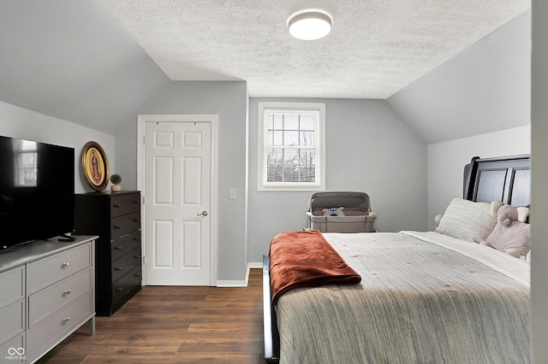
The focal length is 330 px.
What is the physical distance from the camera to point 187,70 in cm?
363

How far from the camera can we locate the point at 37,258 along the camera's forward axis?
6.79 feet

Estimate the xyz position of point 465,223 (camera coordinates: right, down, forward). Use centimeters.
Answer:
(176, 38, 299)

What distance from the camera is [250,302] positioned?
3.45 metres

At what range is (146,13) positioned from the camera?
2.39 meters

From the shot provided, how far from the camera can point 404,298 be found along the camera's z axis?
1.67 metres

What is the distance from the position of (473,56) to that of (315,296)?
8.87 feet

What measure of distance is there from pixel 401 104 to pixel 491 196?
74.3 inches

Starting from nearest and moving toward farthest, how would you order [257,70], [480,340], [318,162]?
[480,340], [257,70], [318,162]

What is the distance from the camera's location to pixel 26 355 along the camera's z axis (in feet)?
6.50

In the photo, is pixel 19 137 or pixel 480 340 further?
pixel 19 137

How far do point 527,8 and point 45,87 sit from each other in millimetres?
3562

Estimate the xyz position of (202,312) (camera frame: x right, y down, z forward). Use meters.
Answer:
(-0.70, 1.28, 3.19)

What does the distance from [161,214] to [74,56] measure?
80.3 inches

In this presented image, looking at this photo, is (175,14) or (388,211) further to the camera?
(388,211)

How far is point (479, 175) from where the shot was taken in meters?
3.55

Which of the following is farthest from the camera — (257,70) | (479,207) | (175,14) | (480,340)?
(257,70)

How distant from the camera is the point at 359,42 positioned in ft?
9.43

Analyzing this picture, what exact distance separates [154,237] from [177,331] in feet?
4.97

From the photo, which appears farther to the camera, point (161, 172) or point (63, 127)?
point (161, 172)

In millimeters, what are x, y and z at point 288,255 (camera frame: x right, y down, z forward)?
(102, 532, 2342)

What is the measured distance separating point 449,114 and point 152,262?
4041 millimetres

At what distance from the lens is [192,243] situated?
13.1ft
